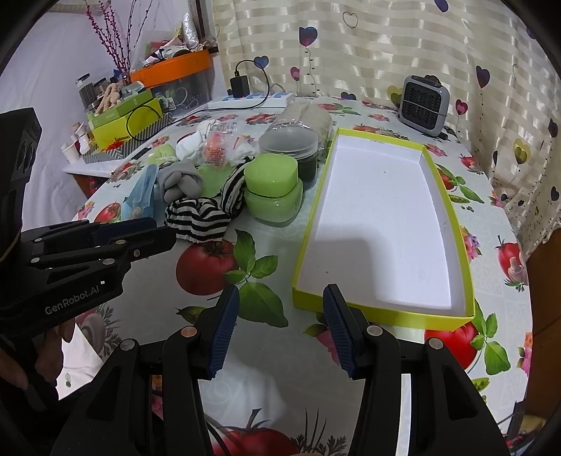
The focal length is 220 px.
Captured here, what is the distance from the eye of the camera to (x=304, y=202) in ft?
0.799

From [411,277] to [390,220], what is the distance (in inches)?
2.80

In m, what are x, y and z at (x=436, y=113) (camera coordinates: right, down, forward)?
(0.343, -0.266, 0.320)

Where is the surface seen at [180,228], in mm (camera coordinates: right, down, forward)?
(-108, -7, 218)

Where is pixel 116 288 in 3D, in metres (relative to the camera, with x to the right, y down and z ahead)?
(-0.079, 0.026, 0.080)

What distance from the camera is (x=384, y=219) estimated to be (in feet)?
0.712

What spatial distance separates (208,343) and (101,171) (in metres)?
0.625

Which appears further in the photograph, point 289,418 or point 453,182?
point 453,182

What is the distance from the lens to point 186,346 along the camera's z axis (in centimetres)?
6.6

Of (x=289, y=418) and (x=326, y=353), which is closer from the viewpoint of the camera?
(x=289, y=418)

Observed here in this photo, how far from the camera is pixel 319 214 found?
0.217 m

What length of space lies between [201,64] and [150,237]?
2.331ft

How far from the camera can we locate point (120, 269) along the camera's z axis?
89 mm

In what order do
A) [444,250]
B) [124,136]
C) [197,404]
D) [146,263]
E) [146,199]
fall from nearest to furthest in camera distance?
[197,404], [444,250], [146,263], [146,199], [124,136]

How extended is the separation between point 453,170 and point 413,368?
38.2 centimetres

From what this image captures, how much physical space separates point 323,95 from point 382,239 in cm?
56.3

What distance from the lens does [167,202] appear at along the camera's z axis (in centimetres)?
23.7

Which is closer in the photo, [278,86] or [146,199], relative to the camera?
[146,199]

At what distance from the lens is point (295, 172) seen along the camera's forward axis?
0.189 meters

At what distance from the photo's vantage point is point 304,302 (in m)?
0.156

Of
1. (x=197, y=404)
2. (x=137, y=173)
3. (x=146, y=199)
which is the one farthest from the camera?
(x=137, y=173)

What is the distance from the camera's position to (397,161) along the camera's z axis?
290 mm

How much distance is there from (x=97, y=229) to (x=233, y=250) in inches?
5.15
